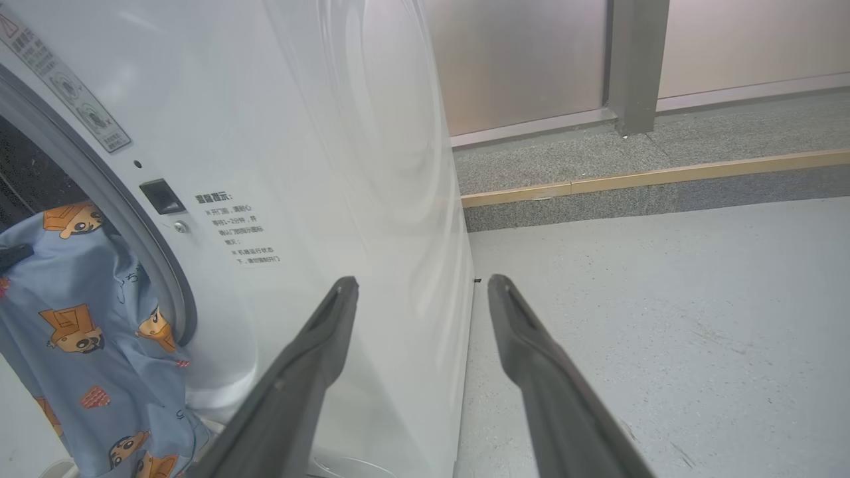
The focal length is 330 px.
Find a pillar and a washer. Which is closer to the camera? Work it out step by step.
Pillar: pixel (631, 66), depth ≈ 84.8 cm
Washer: pixel (319, 165), depth ≈ 19.8 cm
Comparison: 19.8 < 84.8
Closer: washer
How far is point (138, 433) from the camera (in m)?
0.31
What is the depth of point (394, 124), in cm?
32.1
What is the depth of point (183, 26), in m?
0.13
